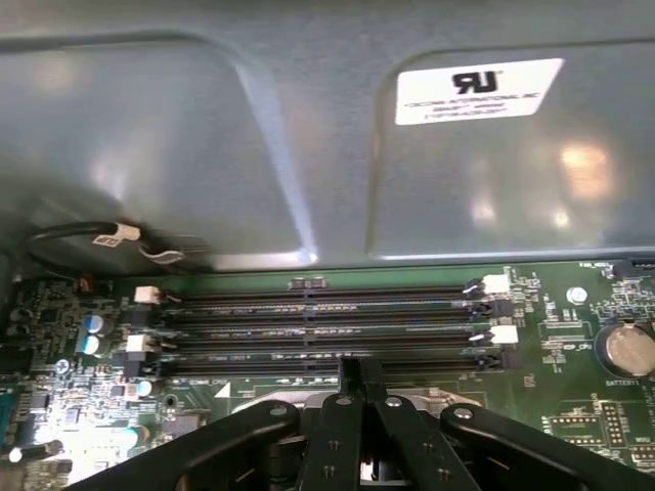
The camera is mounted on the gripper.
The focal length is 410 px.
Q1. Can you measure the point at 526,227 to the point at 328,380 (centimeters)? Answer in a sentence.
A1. The distance from the point at 526,227 to the point at 328,380 is 9.9 centimeters.

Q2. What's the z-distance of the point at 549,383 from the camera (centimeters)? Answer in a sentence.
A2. The point at 549,383 appears at a camera distance of 16.4 centimeters.

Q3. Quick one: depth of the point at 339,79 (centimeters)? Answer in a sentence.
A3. The camera sees the point at 339,79 at a depth of 7.7 centimeters.

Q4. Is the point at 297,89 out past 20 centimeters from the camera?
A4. No

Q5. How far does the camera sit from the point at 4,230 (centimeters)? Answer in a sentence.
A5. The distance between the lens and the point at 4,230 is 14.1 centimeters.

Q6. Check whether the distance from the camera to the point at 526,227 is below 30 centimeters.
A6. Yes

